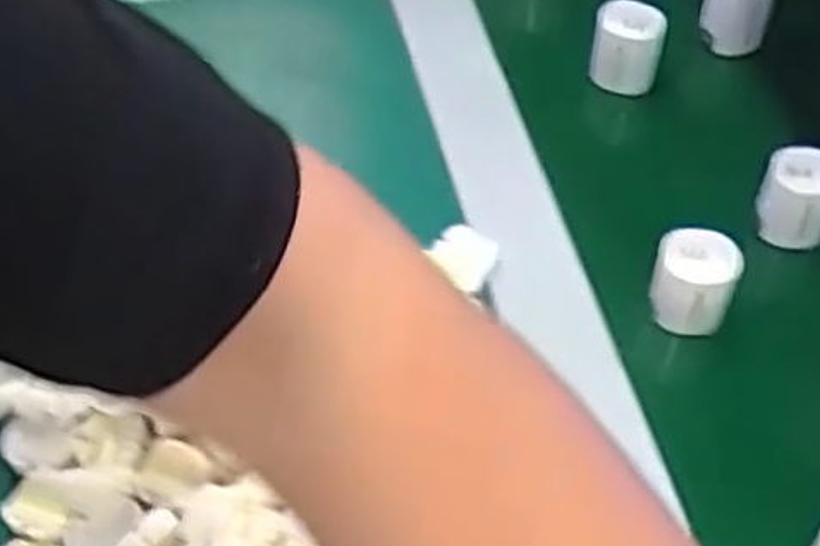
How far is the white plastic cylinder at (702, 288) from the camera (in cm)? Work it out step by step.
Edges: (696, 227), (696, 336)
Physical size ≈ 4.5 cm
Size in the image = 336 − 227 = 109 px
Focal length ≈ 1080 px
Distance from the camera = focal length × physical size / size in the image = 1080 × 4.5 / 109 = 44.6 cm
